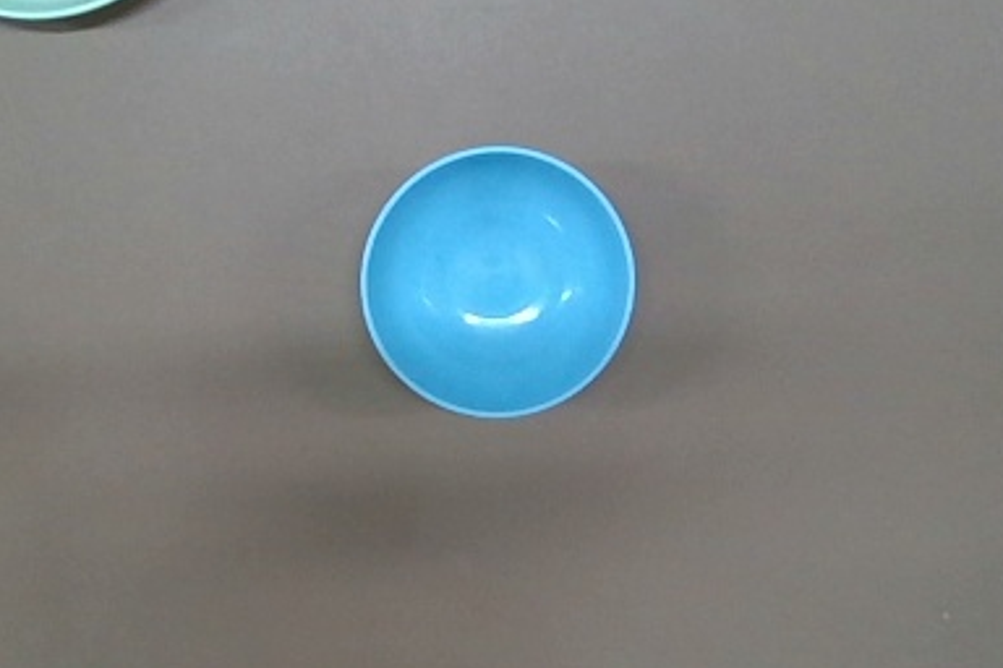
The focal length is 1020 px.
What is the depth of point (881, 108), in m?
0.528
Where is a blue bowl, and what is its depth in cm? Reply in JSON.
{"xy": [500, 264], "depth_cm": 53.4}
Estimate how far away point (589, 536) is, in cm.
57.9
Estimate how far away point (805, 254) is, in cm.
54.4
